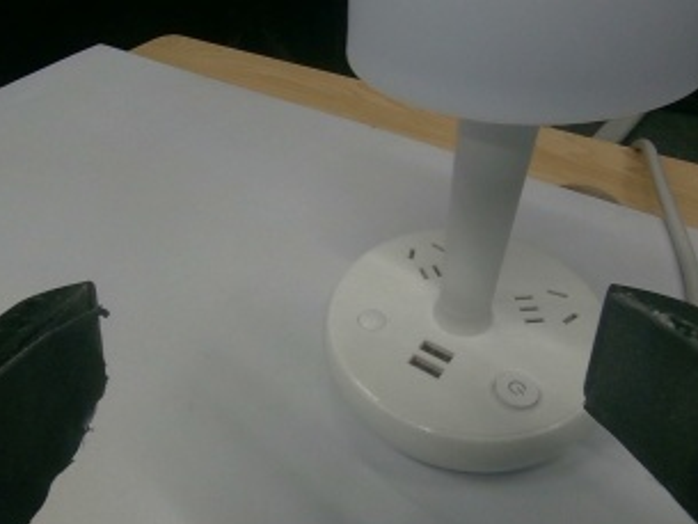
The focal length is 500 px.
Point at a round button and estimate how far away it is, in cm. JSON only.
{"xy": [516, 387], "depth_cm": 18.3}
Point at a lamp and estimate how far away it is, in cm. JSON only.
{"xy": [463, 316], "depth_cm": 20.0}
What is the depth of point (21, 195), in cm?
37.5
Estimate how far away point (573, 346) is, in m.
0.20
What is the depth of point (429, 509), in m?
0.19
